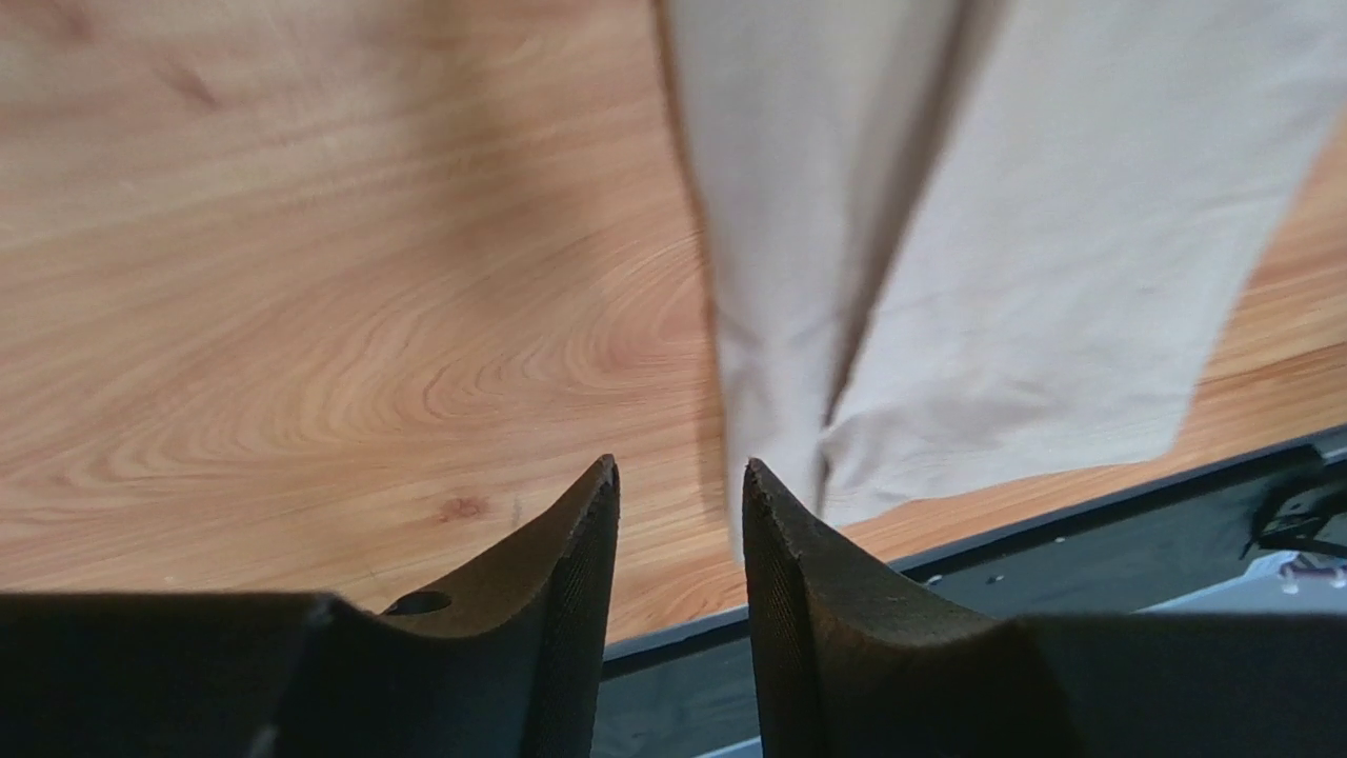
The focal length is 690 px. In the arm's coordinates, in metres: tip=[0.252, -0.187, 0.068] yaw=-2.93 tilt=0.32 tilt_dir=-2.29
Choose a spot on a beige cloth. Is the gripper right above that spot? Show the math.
Beige cloth: at (998, 172)
Spot straight below the gripper: (624, 314)
Error right in the picture ≈ 0.111 m
Error up in the picture ≈ 0.034 m
Picture right, in the arm's axes = (cos(yaw), sin(yaw)) = (cos(-2.93), sin(-2.93)) = (-0.978, -0.210)
Picture up, in the arm's axes = (-sin(yaw), cos(yaw)) = (0.210, -0.978)
Move = error right × picture right + error up × picture up = 0.111 × (-0.978, -0.210) + 0.034 × (0.210, -0.978) = (-0.101, -0.057) m
New position = tip + move = (0.252, -0.187) + (-0.101, -0.057) = (0.151, -0.244) m
Length of the move = √((-0.101)² + (-0.057)²) = 0.116 m
Lined up (within 0.02 m)? 0.116 ≥ 0.02, so no
